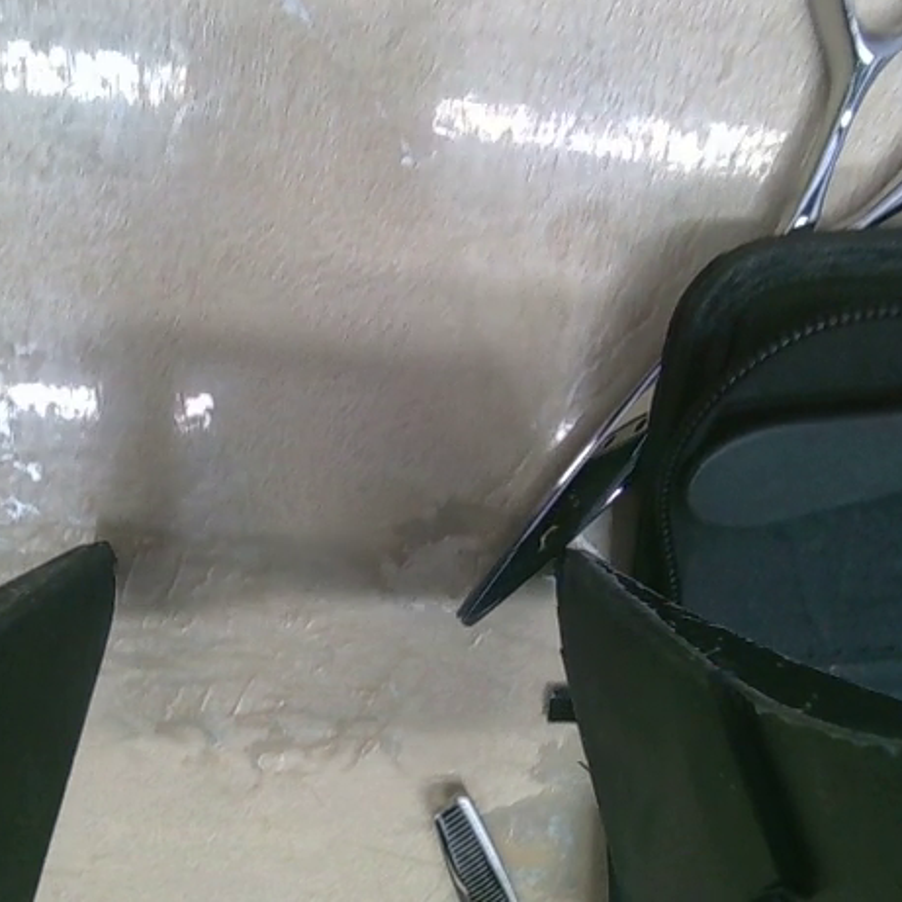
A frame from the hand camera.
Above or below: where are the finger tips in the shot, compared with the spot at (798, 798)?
above
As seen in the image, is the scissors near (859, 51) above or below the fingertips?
above
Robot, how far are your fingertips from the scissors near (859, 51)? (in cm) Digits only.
12.4
